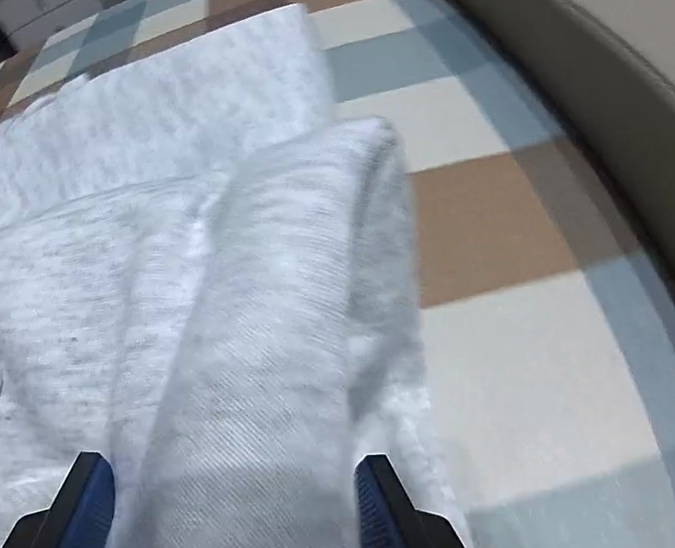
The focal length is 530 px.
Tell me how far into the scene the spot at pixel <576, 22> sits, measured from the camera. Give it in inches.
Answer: I'd say 7.3 in.
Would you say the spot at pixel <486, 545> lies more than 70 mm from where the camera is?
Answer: yep
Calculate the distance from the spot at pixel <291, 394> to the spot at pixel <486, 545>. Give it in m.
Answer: Close to 0.065 m.
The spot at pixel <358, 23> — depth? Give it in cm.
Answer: That's 30.8 cm.
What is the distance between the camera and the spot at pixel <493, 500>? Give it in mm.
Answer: It's roughly 125 mm from the lens.
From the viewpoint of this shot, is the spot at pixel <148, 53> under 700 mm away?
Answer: yep
